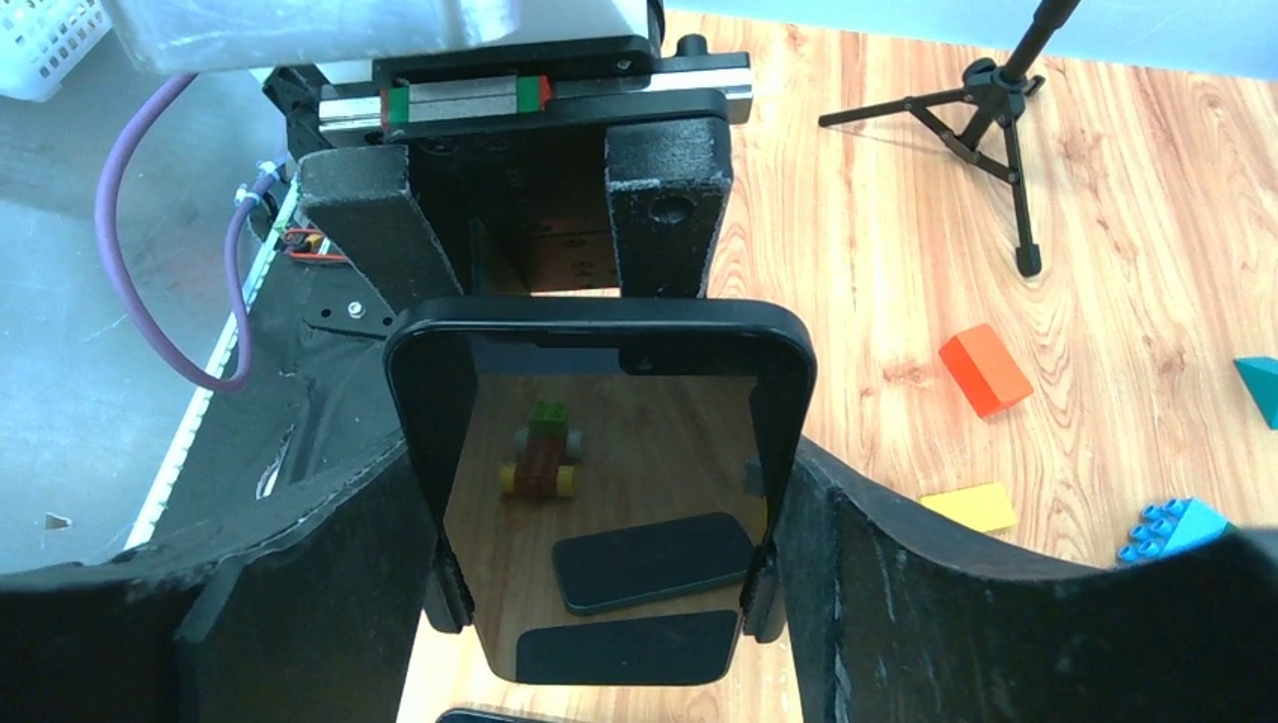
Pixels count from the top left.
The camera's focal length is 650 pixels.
<question>Would the orange-red block at pixel (978,360) go between two walls 6.1 cm apart?</question>
<answer>yes</answer>
<question>which one closer to camera, the yellow block at pixel (978,505) or the phone at pixel (593,407)?</question>
<answer>the phone</answer>
<question>What is the real-world size of the orange-red block at pixel (978,360) at its longest? [cm] Round it.</question>
<answer>It comes to about 5 cm.</answer>
